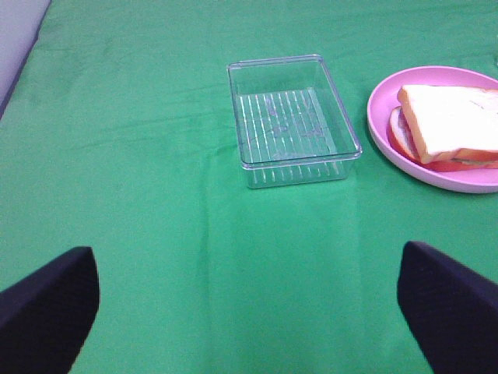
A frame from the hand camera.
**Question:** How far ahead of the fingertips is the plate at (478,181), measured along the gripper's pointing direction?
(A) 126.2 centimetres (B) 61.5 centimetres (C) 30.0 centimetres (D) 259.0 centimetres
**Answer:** C

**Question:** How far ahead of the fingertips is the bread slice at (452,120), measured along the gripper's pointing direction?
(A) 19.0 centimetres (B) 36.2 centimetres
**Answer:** B

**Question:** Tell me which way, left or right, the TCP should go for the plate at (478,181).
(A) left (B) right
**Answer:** B

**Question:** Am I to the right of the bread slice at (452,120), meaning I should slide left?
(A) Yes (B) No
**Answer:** B

